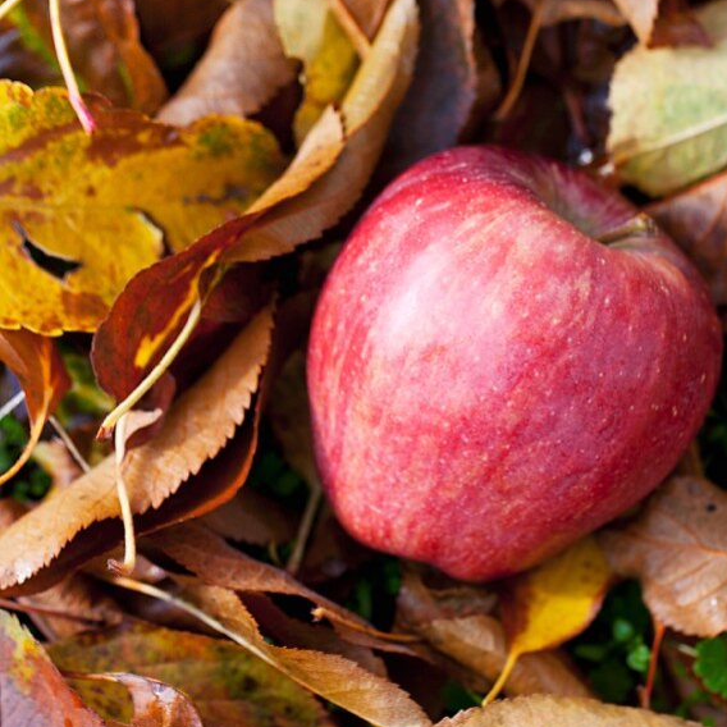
Where along the depth axis is the leaf stem at <65, 54>, counting from the camera, in centimeters? Roughly is fine.
Roughly 34 cm.
Depth of the brown leaf at <271, 214> from the viewer, in centimeters? Roughly is fine.
Around 35 cm.
Tell me the distance from the camera to the red apple. Use centimeters. Roughly is fine.
Its depth is about 32 cm.
